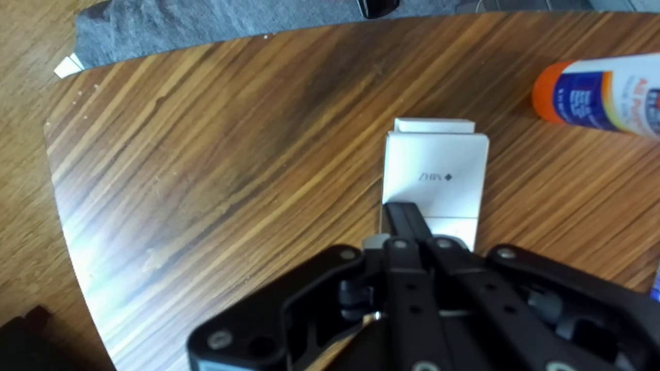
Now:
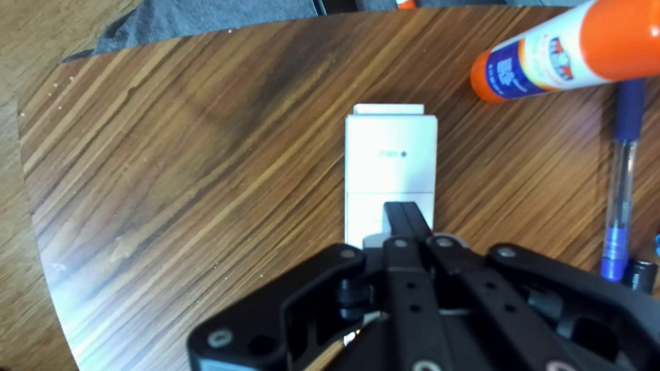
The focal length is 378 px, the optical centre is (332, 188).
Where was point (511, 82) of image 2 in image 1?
[586, 117]
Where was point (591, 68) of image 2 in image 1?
out of view
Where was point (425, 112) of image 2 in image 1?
[476, 131]
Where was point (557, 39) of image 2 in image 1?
[656, 91]
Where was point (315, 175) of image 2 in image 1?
[353, 194]
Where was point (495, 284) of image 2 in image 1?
on the gripper
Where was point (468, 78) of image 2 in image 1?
[529, 95]
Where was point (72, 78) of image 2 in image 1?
[97, 86]
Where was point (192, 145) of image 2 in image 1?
[224, 160]
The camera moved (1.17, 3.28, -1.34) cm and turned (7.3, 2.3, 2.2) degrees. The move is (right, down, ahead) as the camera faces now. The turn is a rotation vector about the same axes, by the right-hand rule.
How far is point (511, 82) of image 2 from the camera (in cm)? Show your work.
Same point in image 1: (586, 117)
Lens distortion: small
Corrected for the turn = (586, 117) rotated by (-7.3, -2.3, -2.2) degrees = (559, 158)
Disparity in y = 158 - 82 = 76 px
Pixels from centre = 158 - 188 = -30 px
Depth = (focal length * move down - pixels from centre * move ahead) / disparity = (378 * 3.28 - (-30) * (-1.34)) / 76 = (1239.84 - 40.2) / 76 = 1199.64 / 76 = 15.8 cm
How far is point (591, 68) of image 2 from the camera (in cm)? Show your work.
Same point in image 1: out of view, so can't triangulate
Depth by eye: about 11.7 cm
